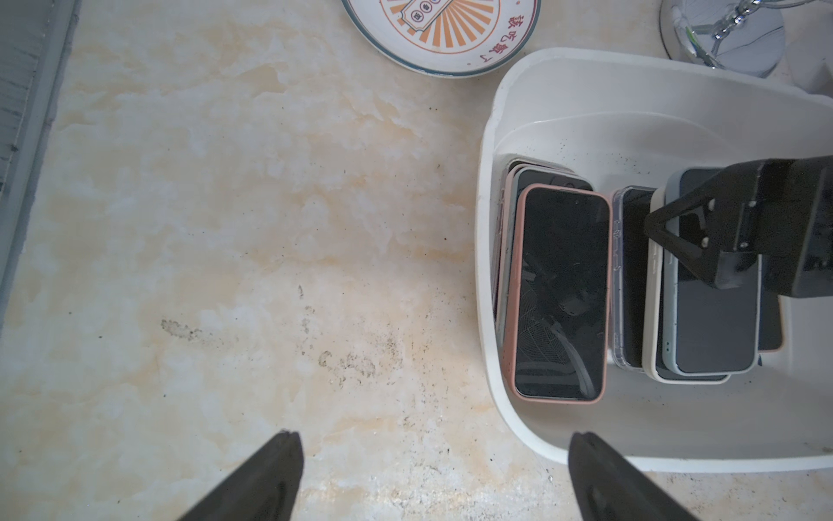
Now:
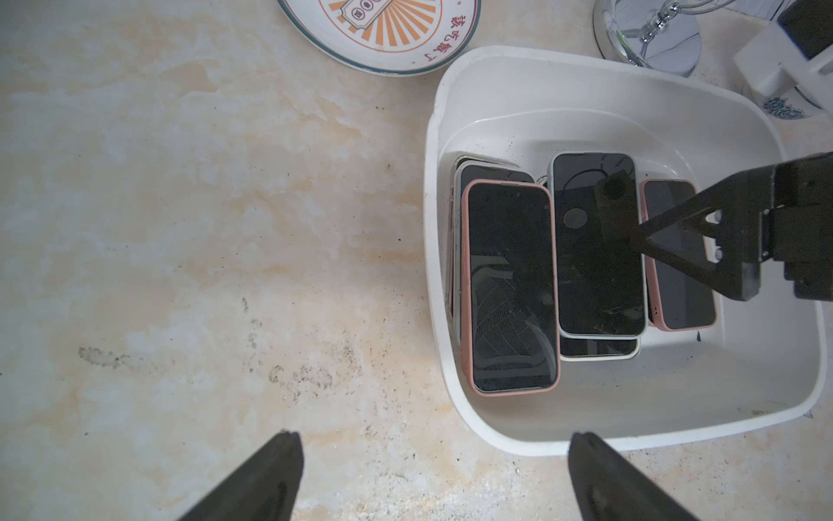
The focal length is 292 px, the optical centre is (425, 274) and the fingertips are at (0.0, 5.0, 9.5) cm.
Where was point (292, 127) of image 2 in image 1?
[350, 127]
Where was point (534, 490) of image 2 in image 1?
[567, 500]
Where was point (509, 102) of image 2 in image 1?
[566, 104]
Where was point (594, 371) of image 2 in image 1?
[638, 386]
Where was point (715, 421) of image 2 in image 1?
[775, 454]
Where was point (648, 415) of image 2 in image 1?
[698, 439]
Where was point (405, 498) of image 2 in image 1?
[437, 490]
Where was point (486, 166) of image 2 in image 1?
[541, 170]
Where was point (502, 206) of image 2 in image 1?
[559, 213]
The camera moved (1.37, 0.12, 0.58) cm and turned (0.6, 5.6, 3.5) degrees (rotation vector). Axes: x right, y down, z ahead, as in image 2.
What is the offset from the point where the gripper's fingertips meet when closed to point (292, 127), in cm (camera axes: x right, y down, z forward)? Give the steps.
In image 1: (350, 127)
Lens distortion: small, but non-square pixels can throw off triangulation
Estimated depth ≈ 25.3 cm
Right of the camera ≈ -11.6 cm
Down from the camera ≈ -11.9 cm
From the fingertips = (right, down, depth) - fingertips = (-11.6, -11.9, 25.3) - (0.0, 5.0, 9.5) = (-11.6, -16.9, 15.8) cm
Between the fingers? no
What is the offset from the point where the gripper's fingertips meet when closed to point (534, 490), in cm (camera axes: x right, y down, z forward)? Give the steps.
In image 1: (567, 500)
Lens distortion: small, but non-square pixels can throw off triangulation
Estimated depth ≈ 25.7 cm
Right of the camera ≈ 9.5 cm
Down from the camera ≈ 17.8 cm
From the fingertips = (right, down, depth) - fingertips = (9.5, 17.8, 25.7) - (0.0, 5.0, 9.5) = (9.5, 12.8, 16.2) cm
Between the fingers? no
